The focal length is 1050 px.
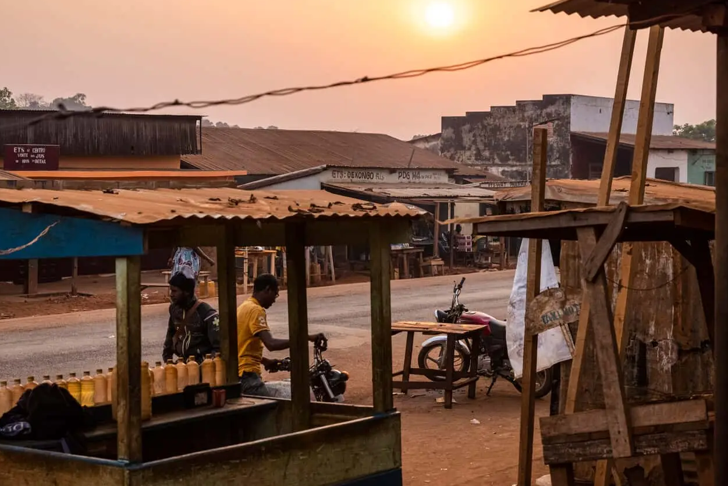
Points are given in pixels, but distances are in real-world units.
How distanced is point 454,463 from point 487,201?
25.6 meters

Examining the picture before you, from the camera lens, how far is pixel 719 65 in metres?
4.99

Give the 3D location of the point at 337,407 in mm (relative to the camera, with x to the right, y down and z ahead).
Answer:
(-178, 1094, 7041)

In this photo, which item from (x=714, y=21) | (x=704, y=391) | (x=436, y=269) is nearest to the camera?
(x=714, y=21)

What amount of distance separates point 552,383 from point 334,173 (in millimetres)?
26040

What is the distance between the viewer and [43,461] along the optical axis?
5.37 m

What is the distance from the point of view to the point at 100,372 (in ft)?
23.9

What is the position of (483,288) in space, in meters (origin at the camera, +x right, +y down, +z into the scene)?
(3.25, 1.23, 28.64)

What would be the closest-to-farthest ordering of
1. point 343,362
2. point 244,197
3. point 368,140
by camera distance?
point 244,197 → point 343,362 → point 368,140

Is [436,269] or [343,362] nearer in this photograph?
[343,362]

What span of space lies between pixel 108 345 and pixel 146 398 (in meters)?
11.4

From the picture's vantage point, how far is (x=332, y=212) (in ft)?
20.2

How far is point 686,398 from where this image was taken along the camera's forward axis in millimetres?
4964

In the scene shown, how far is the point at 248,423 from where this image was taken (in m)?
7.37

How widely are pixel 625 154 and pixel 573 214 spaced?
42.5 metres

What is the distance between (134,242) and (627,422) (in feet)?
8.19

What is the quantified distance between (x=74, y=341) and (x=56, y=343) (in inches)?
12.7

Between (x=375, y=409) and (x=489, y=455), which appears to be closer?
(x=375, y=409)

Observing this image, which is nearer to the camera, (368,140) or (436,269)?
(436,269)

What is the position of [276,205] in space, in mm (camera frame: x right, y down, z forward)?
(-503, -213, 6070)

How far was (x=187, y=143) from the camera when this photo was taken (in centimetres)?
3501

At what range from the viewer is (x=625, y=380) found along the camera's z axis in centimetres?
921

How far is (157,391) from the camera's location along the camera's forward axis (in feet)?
23.3
